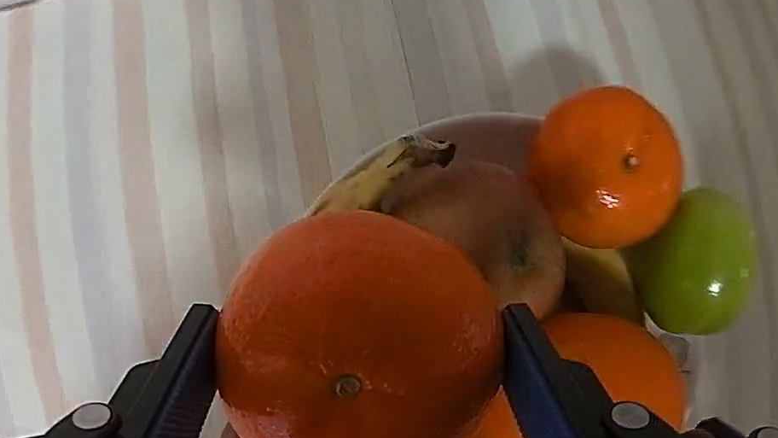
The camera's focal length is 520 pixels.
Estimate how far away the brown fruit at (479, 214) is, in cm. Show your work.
Physical size ≈ 6.1 cm
Edges: (423, 169), (564, 282)
Size in the image = √((564 − 423)² + (282 − 169)²) = 181 px
Distance = focal length × physical size ÷ size in the image = 520 × 6.1 ÷ 181 = 17.5 cm
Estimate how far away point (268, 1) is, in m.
0.248
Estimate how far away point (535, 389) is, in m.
0.091
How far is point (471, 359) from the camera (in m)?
0.098
